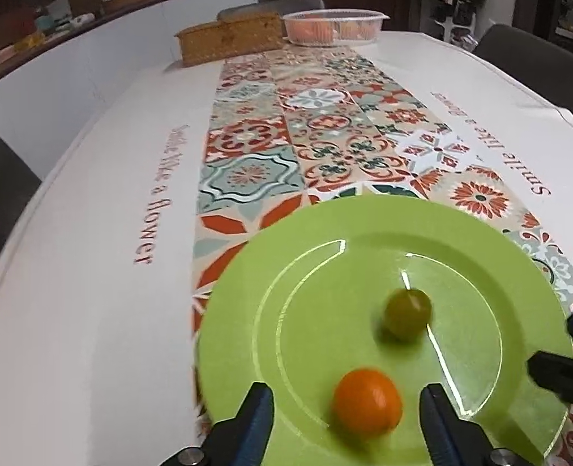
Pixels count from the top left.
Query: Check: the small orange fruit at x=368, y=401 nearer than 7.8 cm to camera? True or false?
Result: False
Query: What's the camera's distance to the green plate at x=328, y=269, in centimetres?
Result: 22.6
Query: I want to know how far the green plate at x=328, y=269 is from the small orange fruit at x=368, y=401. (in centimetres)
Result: 10.4
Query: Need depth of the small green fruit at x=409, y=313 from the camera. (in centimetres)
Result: 17.2
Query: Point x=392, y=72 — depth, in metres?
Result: 0.568
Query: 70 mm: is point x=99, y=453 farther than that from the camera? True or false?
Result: True
